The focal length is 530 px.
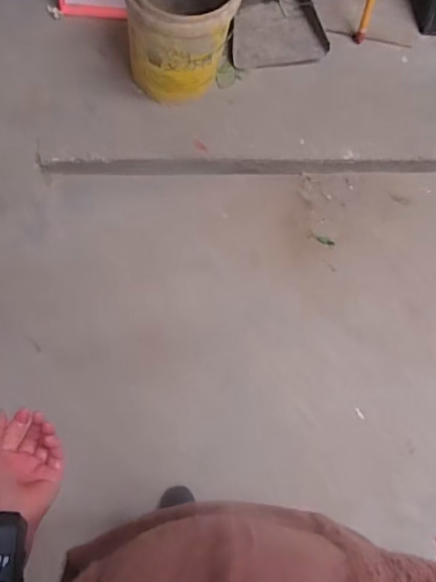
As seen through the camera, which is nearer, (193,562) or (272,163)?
(193,562)

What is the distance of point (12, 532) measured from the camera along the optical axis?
416 millimetres

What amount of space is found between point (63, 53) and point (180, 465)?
4.114 ft

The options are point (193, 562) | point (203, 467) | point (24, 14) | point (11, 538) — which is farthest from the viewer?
point (24, 14)

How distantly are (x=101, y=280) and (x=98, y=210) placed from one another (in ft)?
0.701

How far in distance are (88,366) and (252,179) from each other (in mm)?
772

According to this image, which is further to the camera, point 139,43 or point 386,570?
point 139,43

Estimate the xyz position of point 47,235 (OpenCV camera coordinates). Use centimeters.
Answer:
(-51.2, -16.5, 156.1)

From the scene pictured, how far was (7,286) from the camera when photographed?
4.995 feet

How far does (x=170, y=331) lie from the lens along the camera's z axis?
1547 mm

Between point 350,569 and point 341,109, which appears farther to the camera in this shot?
point 341,109

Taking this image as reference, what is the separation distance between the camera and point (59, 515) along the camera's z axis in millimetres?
1337

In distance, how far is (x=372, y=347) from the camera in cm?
161.2

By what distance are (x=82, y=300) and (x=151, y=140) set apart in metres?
0.532

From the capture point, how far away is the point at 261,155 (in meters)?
1.689

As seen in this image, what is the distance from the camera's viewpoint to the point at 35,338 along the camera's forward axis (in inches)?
59.55

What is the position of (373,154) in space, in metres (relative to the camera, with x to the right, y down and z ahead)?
(0.495, -0.436, 1.724)

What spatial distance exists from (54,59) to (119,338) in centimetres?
86.2

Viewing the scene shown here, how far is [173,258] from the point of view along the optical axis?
161.3 centimetres

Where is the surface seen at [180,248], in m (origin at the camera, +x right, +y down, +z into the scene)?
(-0.119, -0.131, 1.624)

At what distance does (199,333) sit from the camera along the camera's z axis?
1.570 meters

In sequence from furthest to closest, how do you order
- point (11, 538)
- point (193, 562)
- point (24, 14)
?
point (24, 14) → point (11, 538) → point (193, 562)

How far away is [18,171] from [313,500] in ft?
4.128
